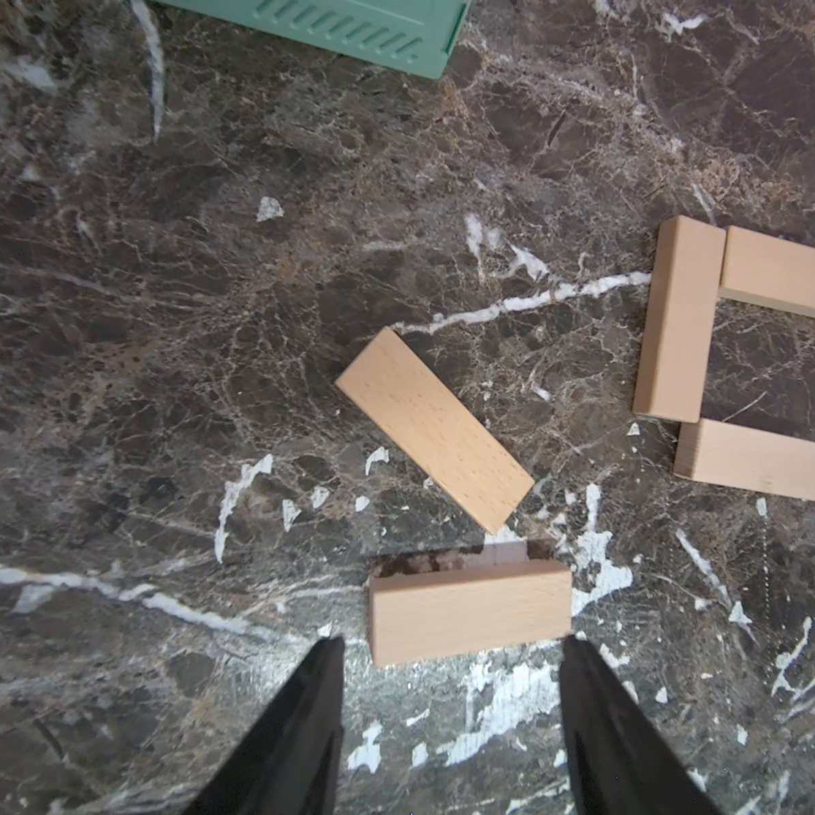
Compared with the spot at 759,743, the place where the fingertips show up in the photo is higher.
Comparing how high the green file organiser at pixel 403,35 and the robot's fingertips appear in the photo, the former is higher.
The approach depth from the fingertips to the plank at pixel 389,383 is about 10cm.
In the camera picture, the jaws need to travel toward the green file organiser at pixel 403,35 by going up.
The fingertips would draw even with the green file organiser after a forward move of 15cm.
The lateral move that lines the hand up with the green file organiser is 2cm to the left.
